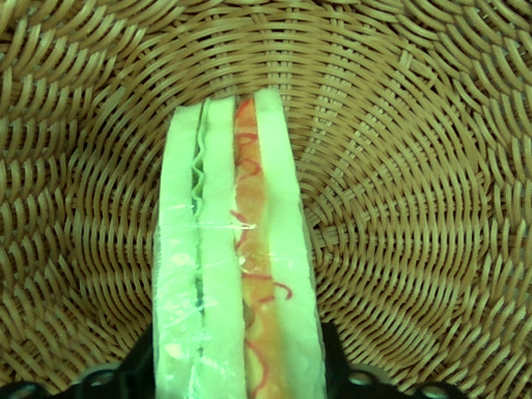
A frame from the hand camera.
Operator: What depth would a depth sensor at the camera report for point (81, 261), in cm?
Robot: Approximately 20.7 centimetres.
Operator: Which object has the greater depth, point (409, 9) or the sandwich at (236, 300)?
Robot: Point (409, 9).
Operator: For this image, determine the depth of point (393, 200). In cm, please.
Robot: Approximately 20.4 centimetres.
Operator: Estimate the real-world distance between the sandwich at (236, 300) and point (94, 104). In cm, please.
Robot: Approximately 12.3 centimetres.
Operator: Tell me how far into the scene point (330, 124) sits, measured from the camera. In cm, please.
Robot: Approximately 19.4 centimetres.
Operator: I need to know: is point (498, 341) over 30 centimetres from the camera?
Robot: Nope.
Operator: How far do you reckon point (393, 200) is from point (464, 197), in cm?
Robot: Approximately 3.6 centimetres.
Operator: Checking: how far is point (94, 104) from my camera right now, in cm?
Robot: Approximately 18.9 centimetres.
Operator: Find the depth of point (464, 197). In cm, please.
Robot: Approximately 20.1 centimetres.
